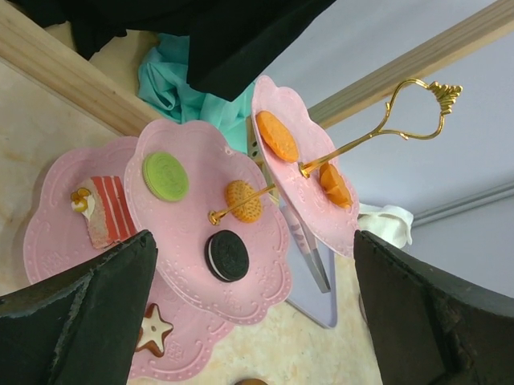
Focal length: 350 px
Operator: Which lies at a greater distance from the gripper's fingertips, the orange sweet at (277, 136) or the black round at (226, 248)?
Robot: black round
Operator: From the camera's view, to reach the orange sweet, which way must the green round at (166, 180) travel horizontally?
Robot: right
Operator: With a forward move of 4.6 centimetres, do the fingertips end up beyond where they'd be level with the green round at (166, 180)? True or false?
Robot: false
